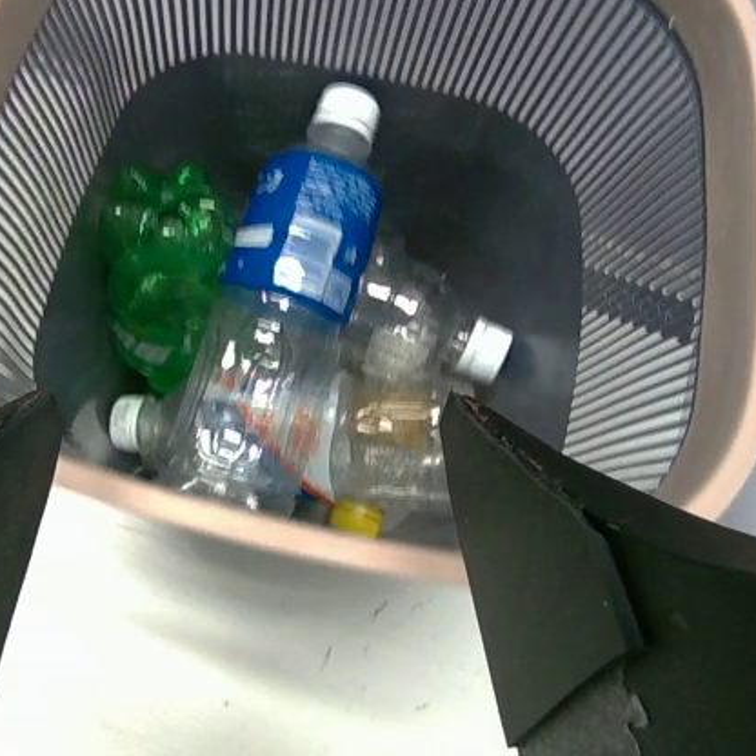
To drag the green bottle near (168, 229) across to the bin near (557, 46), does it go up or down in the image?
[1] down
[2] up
[2]
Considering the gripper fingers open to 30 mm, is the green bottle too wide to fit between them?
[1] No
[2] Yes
[2]
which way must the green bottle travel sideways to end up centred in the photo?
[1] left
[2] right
[2]
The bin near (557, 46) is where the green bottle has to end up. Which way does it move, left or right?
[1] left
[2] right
[2]
